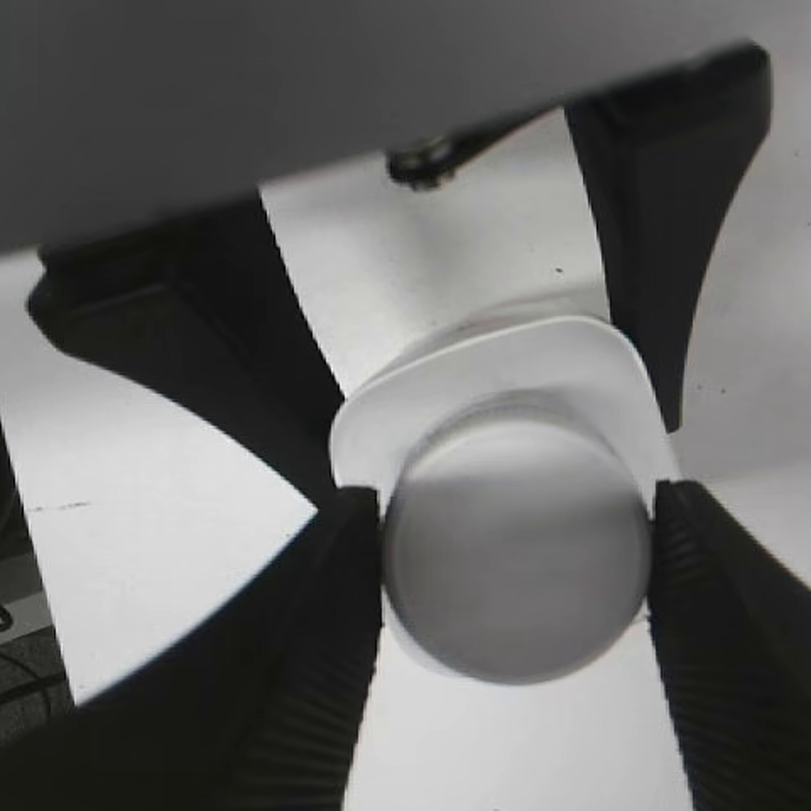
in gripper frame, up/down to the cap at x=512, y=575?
0.2 cm down
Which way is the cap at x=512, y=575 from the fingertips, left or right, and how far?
0.1 cm left
